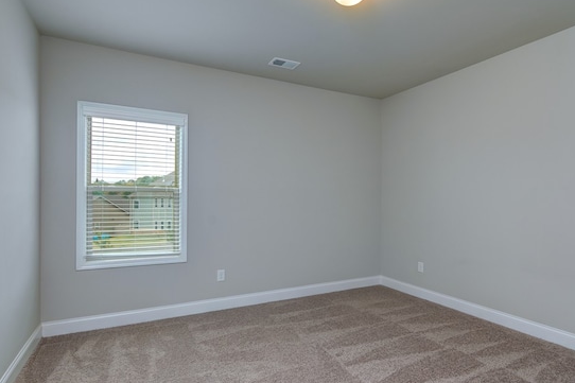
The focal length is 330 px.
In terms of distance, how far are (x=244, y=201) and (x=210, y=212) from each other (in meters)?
0.42

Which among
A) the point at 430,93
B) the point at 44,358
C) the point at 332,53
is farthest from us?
the point at 430,93

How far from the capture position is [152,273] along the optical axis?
3.46m

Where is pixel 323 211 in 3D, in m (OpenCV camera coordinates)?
(0.49, 0.28, 4.40)

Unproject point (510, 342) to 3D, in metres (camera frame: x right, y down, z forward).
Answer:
(1.98, 1.33, 2.74)

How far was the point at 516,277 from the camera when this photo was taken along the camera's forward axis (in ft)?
9.98

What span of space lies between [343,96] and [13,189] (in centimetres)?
368

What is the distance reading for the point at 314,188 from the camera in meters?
4.35

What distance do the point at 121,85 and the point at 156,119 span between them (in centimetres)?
43

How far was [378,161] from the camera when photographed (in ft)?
15.7

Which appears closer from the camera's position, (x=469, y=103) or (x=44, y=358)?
(x=44, y=358)

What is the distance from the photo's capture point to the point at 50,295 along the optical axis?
10.2 ft

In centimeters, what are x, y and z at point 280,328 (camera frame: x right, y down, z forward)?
(-6, 135, 319)

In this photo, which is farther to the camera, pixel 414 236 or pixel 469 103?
pixel 414 236

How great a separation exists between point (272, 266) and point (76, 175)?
224cm

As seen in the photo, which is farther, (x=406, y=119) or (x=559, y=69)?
(x=406, y=119)

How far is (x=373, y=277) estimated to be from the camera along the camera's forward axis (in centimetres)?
470

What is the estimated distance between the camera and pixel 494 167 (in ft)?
10.8

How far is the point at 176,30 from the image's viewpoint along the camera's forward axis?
2.95 metres

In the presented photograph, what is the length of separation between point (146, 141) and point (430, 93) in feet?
10.9

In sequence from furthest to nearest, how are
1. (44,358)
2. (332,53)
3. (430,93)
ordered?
(430,93), (332,53), (44,358)

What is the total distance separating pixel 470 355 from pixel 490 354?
175 mm

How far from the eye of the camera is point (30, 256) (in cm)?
278
